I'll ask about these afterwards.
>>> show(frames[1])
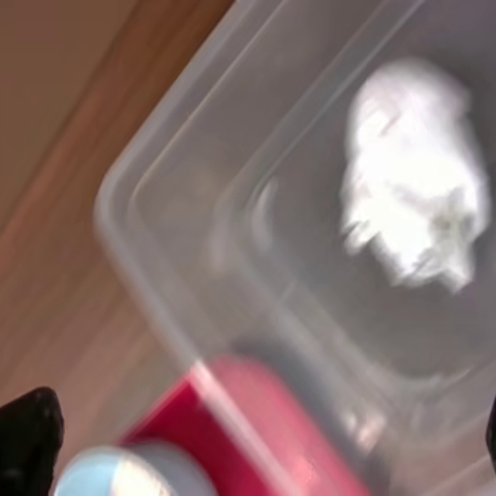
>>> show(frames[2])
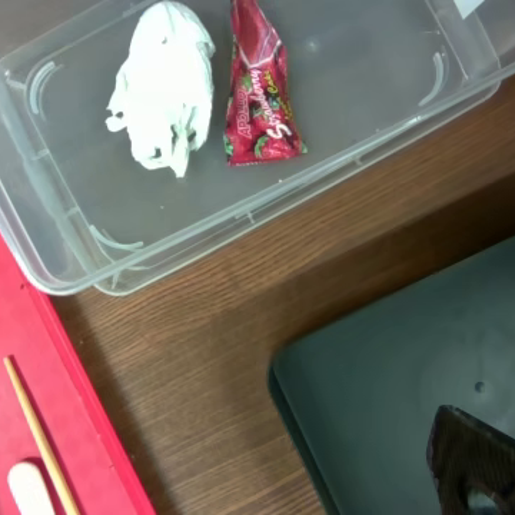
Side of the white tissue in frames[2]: left.
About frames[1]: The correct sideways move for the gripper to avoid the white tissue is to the left.
